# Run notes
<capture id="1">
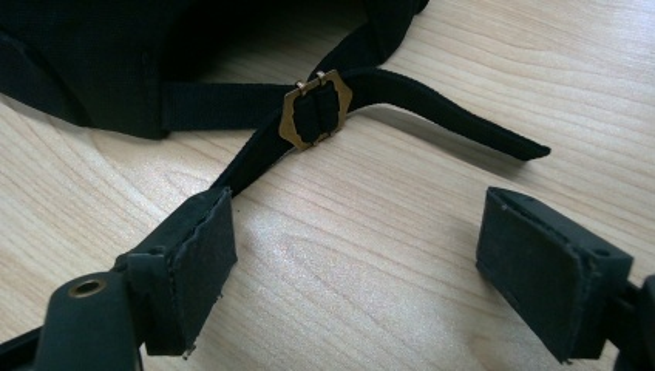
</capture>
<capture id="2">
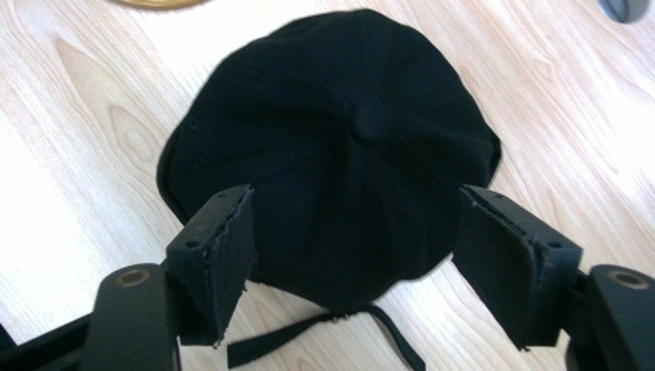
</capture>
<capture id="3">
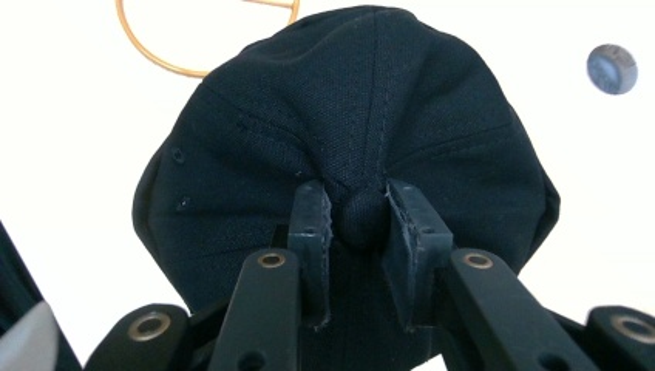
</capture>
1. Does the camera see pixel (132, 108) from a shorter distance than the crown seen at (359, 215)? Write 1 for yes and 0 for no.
0
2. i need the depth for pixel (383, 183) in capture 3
Close to 4.2 inches.
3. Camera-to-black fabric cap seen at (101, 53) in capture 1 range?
4.2 inches or so.
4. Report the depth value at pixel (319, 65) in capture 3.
Maybe 4.3 inches.
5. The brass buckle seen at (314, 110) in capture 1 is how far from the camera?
It's roughly 4.6 inches from the lens.
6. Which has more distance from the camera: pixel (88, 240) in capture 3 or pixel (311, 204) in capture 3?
Farther: pixel (88, 240) in capture 3
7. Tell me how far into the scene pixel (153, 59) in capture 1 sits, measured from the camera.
It's about 4.4 inches away.
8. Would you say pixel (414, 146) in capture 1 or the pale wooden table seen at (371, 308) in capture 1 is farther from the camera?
Pixel (414, 146) in capture 1 is the more distant one.
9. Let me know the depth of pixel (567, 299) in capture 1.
Close to 2.5 inches.
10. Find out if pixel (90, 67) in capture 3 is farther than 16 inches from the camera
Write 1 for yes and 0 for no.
0
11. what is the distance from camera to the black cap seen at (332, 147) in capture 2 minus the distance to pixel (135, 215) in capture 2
Around -2.7 inches, I think.
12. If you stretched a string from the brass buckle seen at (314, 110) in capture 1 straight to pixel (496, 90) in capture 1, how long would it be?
They're about 3.1 inches apart.
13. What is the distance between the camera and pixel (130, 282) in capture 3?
Somewhere near 10.2 inches.
